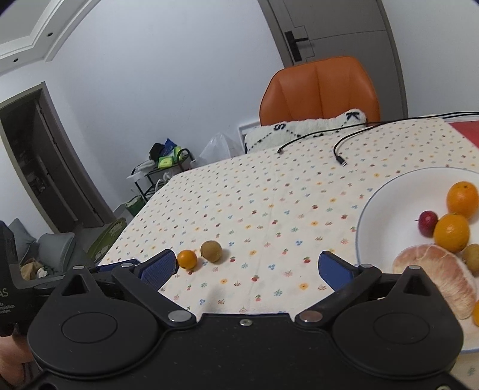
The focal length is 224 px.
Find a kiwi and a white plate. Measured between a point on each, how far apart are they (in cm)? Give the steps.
Kiwi: at (211, 252), depth ~ 25.3 cm
White plate: at (386, 195), depth ~ 19.5 cm
Gap across the image ~ 19.4 cm
Depth gap = 25.3 - 19.5 = 5.8 cm
Straight-line distance = sqrt(gap across the image**2 + depth gap**2) = sqrt(19.4**2 + 5.8**2) = 20.2 cm
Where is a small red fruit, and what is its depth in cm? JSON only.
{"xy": [428, 222], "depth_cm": 15.6}
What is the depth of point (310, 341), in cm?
4.7
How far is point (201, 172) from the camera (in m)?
0.538
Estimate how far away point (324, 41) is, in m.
1.191
